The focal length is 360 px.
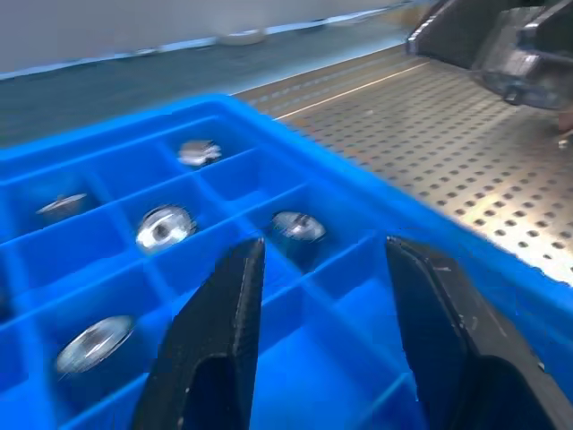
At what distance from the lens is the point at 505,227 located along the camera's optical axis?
0.244m

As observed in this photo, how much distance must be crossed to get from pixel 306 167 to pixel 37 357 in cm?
16.0

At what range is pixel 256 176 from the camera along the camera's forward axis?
25.2 cm

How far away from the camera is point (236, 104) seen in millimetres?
265

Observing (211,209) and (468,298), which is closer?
(468,298)

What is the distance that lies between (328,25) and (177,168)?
0.617m

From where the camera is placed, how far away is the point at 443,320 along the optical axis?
68mm

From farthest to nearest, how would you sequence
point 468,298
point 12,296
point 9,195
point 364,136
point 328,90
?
point 328,90 → point 364,136 → point 9,195 → point 12,296 → point 468,298

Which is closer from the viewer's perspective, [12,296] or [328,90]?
[12,296]

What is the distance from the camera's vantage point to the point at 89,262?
197 millimetres

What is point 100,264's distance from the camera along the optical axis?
0.652 feet

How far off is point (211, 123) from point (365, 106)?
0.214m

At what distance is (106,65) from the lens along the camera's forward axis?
1.756 ft

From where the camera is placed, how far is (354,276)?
0.183 metres

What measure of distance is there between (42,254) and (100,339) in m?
0.071

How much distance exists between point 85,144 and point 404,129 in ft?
0.952

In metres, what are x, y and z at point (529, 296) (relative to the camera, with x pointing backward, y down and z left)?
(-0.133, 0.031, -0.093)

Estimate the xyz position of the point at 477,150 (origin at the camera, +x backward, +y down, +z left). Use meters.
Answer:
(-0.325, -0.061, -0.178)

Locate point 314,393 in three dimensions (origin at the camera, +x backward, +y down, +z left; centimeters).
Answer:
(-14.6, 7.5, -1.1)

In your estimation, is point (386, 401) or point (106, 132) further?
point (106, 132)

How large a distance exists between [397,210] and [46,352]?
6.52 inches

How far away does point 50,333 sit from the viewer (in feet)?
0.483

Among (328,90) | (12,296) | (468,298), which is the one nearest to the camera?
(468,298)
